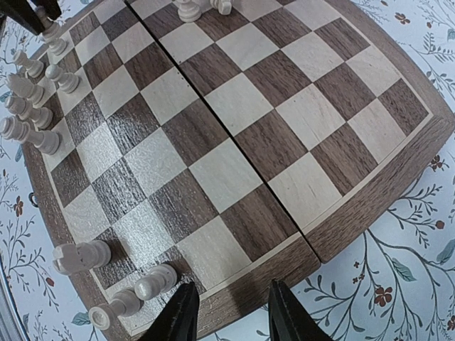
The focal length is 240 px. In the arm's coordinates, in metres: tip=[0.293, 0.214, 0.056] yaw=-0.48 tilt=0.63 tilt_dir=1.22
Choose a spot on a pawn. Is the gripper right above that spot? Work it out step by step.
Pawn: pixel (161, 280)
Where the gripper would land: (236, 277)
Error right in the image ~ -0.036 m
Error up in the image ~ 0.000 m
Image right, in the arm's axes = (cos(yaw), sin(yaw)) = (cos(-0.48), sin(-0.48)) = (0.887, -0.462)
Image up, in the arm's axes = (-sin(yaw), cos(yaw)) = (0.462, 0.887)
Move = error right * image right + error up * image up = -0.036 * (0.887, -0.462) + 0.000 * (0.462, 0.887) = (-0.032, 0.017) m
Target = tip + move = (0.293, 0.214) + (-0.032, 0.017) = (0.261, 0.231) m
Length of the move = sqrt((-0.032)**2 + 0.017**2) = 0.036 m
Lined up (within 0.02 m)? 0.036 >= 0.02, so no
